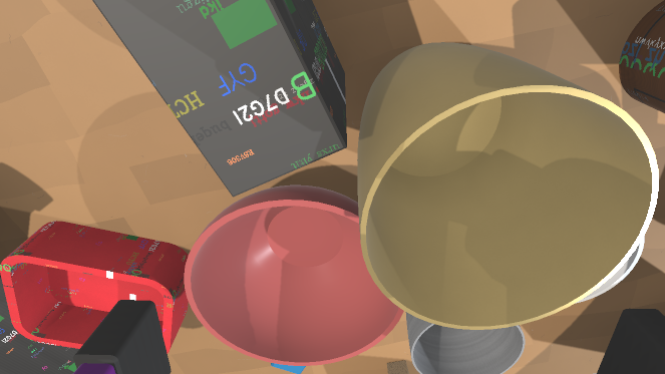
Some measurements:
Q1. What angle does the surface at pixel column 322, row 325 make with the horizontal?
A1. 63°

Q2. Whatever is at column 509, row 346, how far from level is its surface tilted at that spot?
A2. 88°

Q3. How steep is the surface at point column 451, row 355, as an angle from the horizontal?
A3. 87°

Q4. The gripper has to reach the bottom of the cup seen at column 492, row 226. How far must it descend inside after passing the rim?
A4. 4.1 in

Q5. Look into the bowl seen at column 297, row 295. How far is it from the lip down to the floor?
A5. 2.0 in

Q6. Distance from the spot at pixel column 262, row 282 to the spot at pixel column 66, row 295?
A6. 5.6 in

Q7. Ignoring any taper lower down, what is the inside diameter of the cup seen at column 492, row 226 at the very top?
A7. 3.3 in

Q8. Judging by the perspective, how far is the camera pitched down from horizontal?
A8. 61°

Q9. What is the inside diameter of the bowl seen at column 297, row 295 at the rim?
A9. 4.3 in

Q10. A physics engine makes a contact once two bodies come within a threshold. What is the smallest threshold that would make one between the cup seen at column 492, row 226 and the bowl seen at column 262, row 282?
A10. 0.3 in

